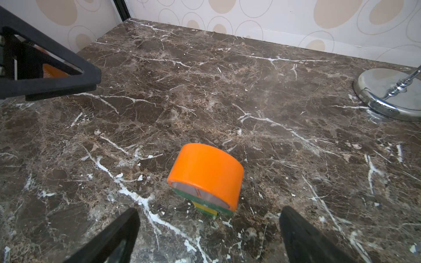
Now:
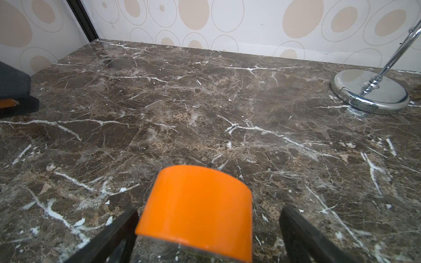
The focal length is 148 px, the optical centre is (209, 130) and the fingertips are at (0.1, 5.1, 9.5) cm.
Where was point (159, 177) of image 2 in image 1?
[181, 150]
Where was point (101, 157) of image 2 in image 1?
[133, 129]
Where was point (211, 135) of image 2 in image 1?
[224, 121]
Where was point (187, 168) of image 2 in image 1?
[202, 146]
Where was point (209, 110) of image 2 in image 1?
[226, 98]
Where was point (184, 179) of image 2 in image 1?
[198, 153]
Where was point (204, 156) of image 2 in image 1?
[216, 138]
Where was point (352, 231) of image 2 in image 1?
[334, 218]
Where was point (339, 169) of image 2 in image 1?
[337, 166]
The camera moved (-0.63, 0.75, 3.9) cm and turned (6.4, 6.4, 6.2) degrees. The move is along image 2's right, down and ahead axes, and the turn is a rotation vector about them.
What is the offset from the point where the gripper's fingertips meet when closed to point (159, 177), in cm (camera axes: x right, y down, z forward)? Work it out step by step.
In image 1: (181, 150)
Lens distortion: small
With the camera's turn undone = (181, 150) rotated by (-6.4, -6.4, -6.2) degrees = (166, 172)
Disparity in x = 166 - 159 = 7 px, too small to triangulate
Depth: about 8.7 cm
Right of the camera: about -3.0 cm
Down from the camera: about 2.6 cm
From the fingertips = (right, down, depth) - fingertips = (-3.0, 2.6, 8.7) - (0.1, 5.1, 9.5) = (-3.1, -2.5, -0.8) cm
Between the fingers? no
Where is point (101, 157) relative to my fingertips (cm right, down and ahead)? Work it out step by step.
In image 1: (133, 129)
Lens distortion: small, but non-square pixels can throw off triangulation
Depth: about 25.5 cm
Right of the camera: about -18.8 cm
Down from the camera: about 4.3 cm
From the fingertips = (right, down, depth) - fingertips = (-18.8, 4.3, 25.5) - (0.1, 5.1, 9.5) = (-18.9, -0.8, 16.0) cm
Between the fingers? no
